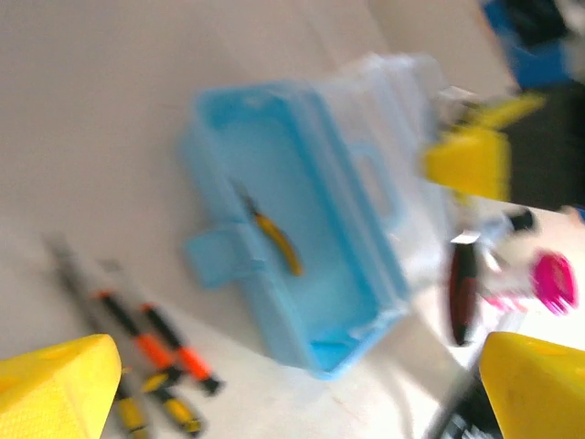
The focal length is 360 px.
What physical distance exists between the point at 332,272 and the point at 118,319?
0.230m

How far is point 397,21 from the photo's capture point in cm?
69.0

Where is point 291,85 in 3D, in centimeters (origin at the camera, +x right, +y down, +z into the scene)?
(-0.2, -13.0, 34.9)

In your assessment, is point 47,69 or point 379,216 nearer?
point 47,69

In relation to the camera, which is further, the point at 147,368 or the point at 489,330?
the point at 489,330

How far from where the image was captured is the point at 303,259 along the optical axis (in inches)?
15.73

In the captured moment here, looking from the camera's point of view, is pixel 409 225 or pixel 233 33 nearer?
pixel 233 33

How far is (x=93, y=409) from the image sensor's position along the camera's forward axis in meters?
0.084

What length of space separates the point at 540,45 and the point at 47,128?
350 mm

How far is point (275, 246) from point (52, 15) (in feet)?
0.966

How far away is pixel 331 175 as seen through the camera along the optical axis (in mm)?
384

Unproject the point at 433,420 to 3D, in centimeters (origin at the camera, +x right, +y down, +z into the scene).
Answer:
(18.0, 25.7, 45.4)

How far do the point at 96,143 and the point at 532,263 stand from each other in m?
0.588

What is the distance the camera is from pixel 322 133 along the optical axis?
1.229 feet

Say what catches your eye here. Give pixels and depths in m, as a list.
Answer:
- dark red handle (464,292): 0.200 m

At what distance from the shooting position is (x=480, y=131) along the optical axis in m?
0.173

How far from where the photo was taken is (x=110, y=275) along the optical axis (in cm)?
28.7

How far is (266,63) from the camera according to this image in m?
0.451
